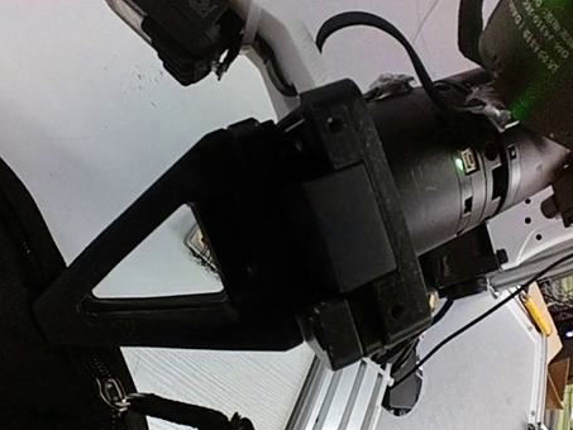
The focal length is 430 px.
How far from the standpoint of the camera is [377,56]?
49.6 centimetres

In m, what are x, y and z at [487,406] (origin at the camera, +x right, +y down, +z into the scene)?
(0.311, 0.284, 0.563)

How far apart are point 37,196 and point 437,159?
28.7cm

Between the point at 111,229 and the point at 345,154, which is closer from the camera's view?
the point at 345,154

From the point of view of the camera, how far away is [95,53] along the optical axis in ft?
1.203

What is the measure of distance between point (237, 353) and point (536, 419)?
662 millimetres

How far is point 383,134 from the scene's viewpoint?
122 millimetres

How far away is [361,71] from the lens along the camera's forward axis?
51.8cm

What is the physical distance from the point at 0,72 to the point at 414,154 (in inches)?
13.69

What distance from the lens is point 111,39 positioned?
0.385m

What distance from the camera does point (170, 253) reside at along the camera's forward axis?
34.7 centimetres

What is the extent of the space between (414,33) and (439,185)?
0.408m

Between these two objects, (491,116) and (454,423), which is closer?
(491,116)

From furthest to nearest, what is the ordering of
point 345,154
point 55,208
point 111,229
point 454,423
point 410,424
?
1. point 454,423
2. point 410,424
3. point 55,208
4. point 111,229
5. point 345,154

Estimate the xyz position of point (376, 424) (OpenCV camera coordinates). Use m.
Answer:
(0.099, 0.218, 0.412)

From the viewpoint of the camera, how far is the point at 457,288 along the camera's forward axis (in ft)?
1.410

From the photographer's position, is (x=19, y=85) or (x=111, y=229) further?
(x=19, y=85)

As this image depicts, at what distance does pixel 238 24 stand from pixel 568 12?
0.094m

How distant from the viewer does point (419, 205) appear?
123 millimetres

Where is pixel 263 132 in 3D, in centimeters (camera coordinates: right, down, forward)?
(-0.6, -2.2, 11.3)

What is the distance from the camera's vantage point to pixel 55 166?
0.307 meters

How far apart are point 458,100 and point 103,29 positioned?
15.00 inches

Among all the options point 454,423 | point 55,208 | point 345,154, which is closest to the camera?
point 345,154
